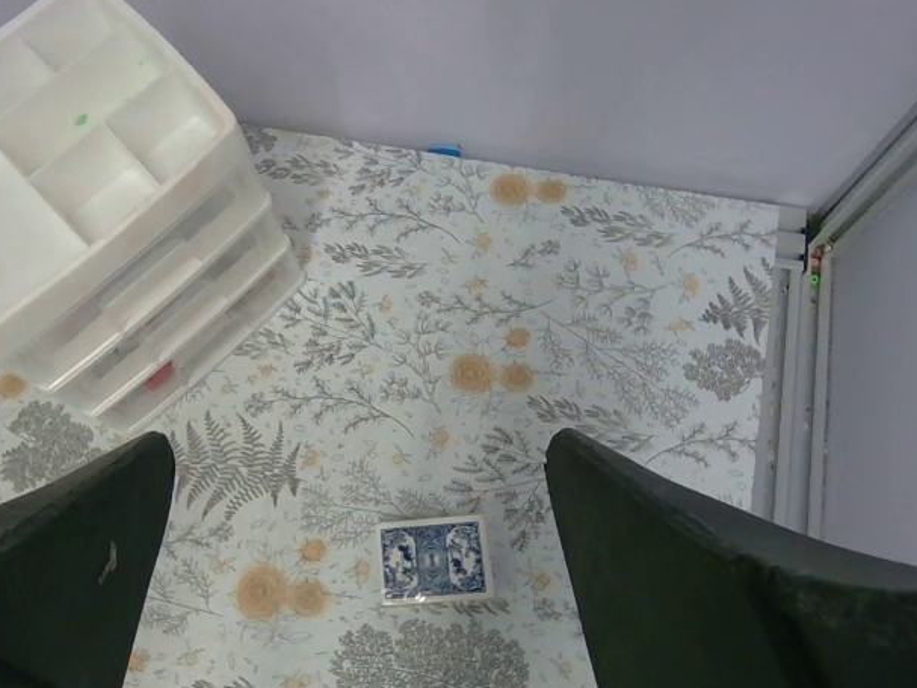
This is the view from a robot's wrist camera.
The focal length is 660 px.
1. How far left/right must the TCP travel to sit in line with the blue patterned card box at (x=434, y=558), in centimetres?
5.8 cm right
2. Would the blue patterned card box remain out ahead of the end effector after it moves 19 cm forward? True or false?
false
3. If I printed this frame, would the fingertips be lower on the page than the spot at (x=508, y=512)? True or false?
false
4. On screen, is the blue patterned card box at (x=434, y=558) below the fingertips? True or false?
true
